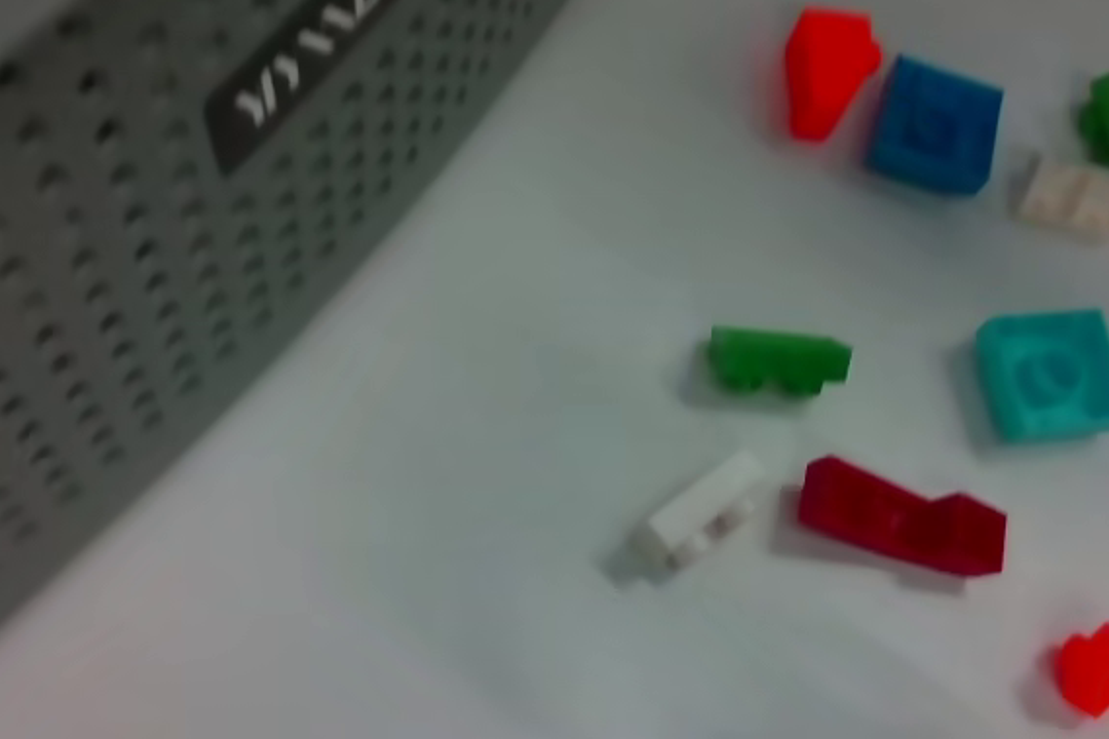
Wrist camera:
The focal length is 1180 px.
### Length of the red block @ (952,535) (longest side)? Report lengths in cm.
Around 5.0 cm, longest side.

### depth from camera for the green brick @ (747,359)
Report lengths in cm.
28.9 cm, roughly.

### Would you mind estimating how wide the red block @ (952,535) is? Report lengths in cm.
Something like 1.6 cm.

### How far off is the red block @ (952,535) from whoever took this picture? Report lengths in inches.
About 11.1 in.

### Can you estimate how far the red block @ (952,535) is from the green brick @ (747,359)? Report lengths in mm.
About 64 mm apart.

